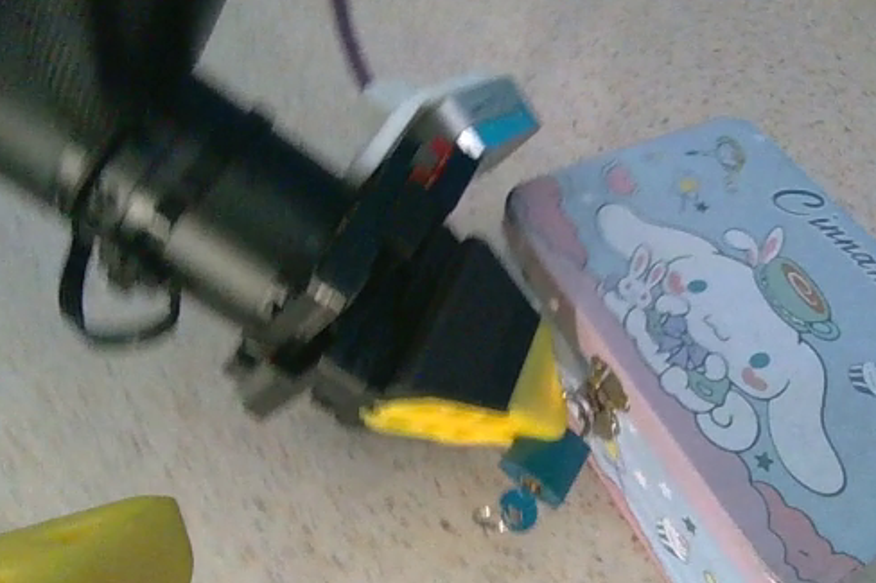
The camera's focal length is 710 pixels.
If you cut the photo in half but wanted to keep the part of the pastel cartoon tin located at (765,356), which half would you throw away, right or left?
left

If a spotlight crossed the photo starting at the left edge, would it light the pastel cartoon tin located at (765,356) before or after lighting the centre?
after

